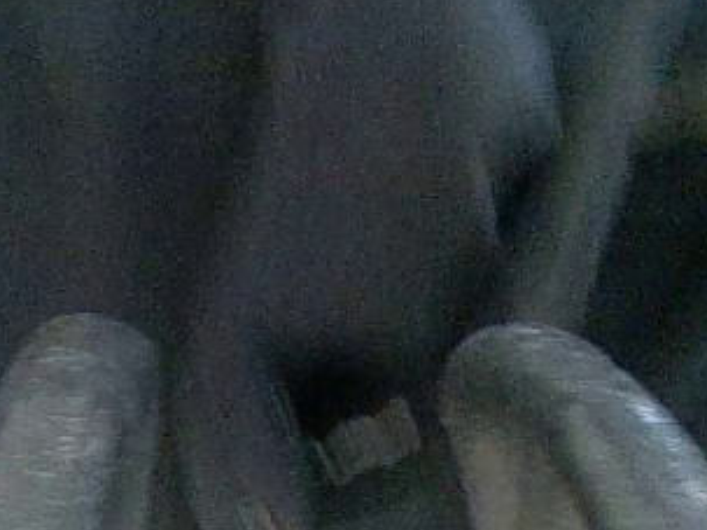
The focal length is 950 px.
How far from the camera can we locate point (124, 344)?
83 millimetres

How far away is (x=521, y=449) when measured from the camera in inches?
3.18

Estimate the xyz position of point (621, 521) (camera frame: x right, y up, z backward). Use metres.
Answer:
(0.018, -0.017, -0.065)

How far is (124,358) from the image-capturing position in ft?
0.263

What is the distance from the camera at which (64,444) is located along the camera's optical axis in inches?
2.51

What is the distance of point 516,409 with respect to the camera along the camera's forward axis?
8.3 centimetres

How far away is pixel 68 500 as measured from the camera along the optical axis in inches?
2.33

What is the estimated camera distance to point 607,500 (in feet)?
0.221

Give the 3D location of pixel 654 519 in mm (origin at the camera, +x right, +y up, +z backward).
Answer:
(20, -17, -65)

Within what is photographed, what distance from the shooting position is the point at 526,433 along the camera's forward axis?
0.262 feet

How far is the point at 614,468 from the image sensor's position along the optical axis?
7.0 centimetres

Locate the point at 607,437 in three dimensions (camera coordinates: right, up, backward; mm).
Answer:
(19, -13, -72)
